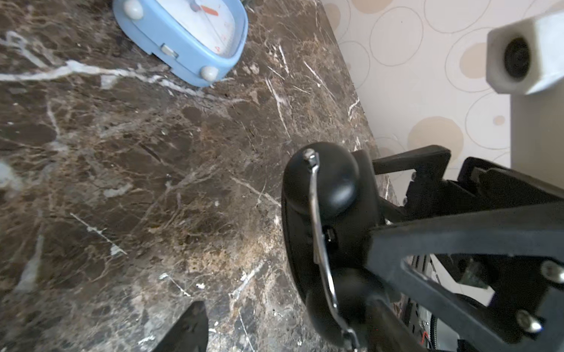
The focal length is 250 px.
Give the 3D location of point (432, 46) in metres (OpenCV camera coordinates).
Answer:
(0.297, -0.240, 0.487)

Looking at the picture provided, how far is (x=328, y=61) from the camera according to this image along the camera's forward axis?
0.449 meters

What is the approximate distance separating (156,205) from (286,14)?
1.103 feet

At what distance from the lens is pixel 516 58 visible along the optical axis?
0.400 ft

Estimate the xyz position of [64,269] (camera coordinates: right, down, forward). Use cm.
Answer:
(-10.7, 4.3, 12.6)

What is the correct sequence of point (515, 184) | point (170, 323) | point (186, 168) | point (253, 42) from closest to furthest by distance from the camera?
point (515, 184) → point (170, 323) → point (186, 168) → point (253, 42)

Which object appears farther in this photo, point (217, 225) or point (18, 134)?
point (217, 225)

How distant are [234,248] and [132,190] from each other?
0.084m

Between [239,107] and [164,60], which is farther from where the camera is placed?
[239,107]

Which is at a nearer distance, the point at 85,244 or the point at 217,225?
the point at 85,244

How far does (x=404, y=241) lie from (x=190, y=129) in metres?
0.168

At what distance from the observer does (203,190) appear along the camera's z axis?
19.5 cm

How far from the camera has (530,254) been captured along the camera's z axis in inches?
3.49

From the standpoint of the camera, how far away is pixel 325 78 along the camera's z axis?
0.422 m

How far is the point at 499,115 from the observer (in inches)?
18.24

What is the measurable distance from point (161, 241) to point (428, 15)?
0.581 m

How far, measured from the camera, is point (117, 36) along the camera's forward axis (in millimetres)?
176

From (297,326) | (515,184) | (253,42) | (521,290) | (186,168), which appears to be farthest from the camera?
(253,42)

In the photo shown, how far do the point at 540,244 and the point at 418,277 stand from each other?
4.2 cm

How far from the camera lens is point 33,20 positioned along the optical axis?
14.2 centimetres

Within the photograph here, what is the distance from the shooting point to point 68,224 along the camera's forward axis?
131 mm

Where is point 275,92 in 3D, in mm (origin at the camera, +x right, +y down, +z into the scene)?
(-8, -95, 302)

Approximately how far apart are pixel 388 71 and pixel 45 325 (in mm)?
613
